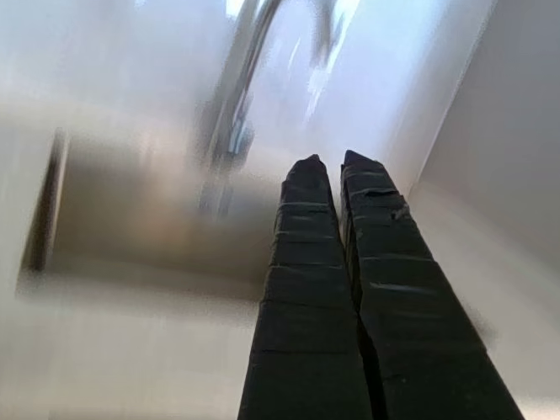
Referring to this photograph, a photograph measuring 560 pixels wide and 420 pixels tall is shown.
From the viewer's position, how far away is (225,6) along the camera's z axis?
0.911 meters

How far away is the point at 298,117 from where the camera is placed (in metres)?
1.027

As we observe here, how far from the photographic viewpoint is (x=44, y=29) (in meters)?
0.859

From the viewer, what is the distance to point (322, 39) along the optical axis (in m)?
0.975

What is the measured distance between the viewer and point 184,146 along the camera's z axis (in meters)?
0.996

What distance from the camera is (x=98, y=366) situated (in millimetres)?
424

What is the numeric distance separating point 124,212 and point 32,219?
0.945ft

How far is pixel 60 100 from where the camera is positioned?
0.911 meters

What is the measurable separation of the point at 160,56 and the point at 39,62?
0.191m

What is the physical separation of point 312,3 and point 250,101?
0.202m

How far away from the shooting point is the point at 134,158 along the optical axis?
0.965 meters

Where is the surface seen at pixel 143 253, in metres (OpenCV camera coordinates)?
(-0.228, 0.073, 0.921)

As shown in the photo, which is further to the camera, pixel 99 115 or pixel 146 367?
pixel 99 115

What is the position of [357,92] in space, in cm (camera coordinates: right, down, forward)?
(14.6, -22.4, 103.4)

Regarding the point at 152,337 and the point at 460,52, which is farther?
the point at 460,52

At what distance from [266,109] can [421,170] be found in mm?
346

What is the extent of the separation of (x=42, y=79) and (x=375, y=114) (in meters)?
0.598

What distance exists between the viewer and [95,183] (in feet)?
2.921

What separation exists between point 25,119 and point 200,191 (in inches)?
11.95

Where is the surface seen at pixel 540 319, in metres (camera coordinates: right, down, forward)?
(0.363, 0.153, 0.760)
